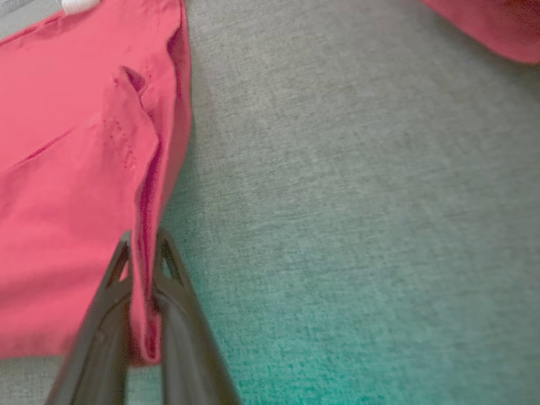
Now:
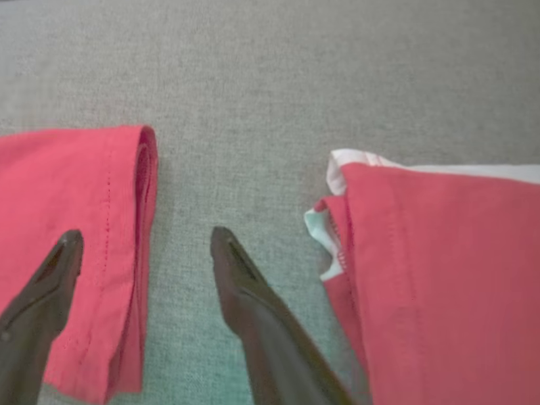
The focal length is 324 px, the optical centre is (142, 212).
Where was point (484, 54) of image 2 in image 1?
out of view
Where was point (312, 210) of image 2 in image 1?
out of view
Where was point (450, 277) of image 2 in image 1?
out of view
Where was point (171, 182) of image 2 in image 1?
out of view
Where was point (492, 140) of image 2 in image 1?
out of view
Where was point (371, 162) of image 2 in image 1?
out of view
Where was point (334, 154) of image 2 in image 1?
out of view
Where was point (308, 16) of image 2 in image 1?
out of view
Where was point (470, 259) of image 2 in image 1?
out of view
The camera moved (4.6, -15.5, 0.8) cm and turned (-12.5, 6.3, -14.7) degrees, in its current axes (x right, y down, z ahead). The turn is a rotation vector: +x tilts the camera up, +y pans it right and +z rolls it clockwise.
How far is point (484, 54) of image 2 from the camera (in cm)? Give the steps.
Same point in image 1: out of view, so can't triangulate
Depth ≈ 17.2 cm
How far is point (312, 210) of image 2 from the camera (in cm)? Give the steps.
Same point in image 1: out of view, so can't triangulate
Depth ≈ 13.8 cm
